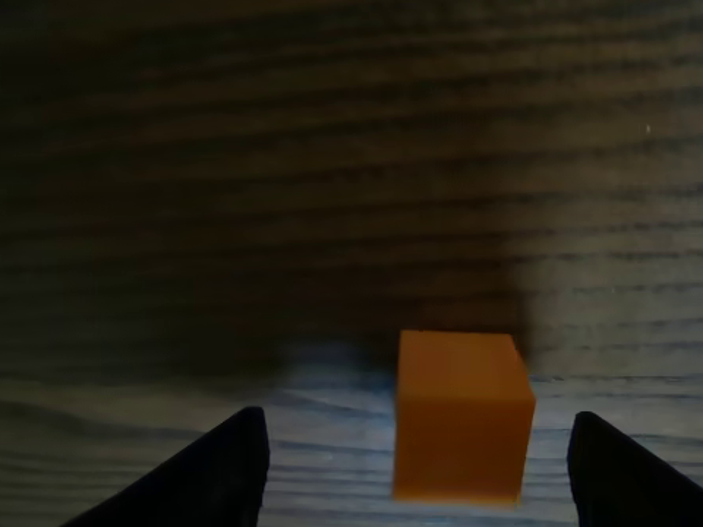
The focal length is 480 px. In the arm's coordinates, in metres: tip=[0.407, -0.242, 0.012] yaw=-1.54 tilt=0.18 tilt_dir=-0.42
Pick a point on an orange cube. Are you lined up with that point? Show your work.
Orange cube: at (460, 417)
Going straight down, the gripper lands at: (414, 440)
Gap right in the picture ≈ 0.008 m
Gap up in the picture ≈ 0.012 m
Picture right, in the arm's axes = (cos(yaw), sin(yaw)) = (cos(-1.54), sin(-1.54)) = (0.031, -1.000)
Picture up, in the arm's axes = (-sin(yaw), cos(yaw)) = (1.000, 0.031)
Move = gap right × picture right + gap up × picture up = 0.008 × (0.031, -1.000) + 0.012 × (1.000, 0.031) = (0.012, -0.008) m
New position = tip + move = (0.407, -0.242) + (0.012, -0.008) = (0.419, -0.250) m
Distance to move = √(0.012² + (-0.008)²) = 0.014 m
Lined up (within 0.02 m)? 0.014 < 0.02, so yes
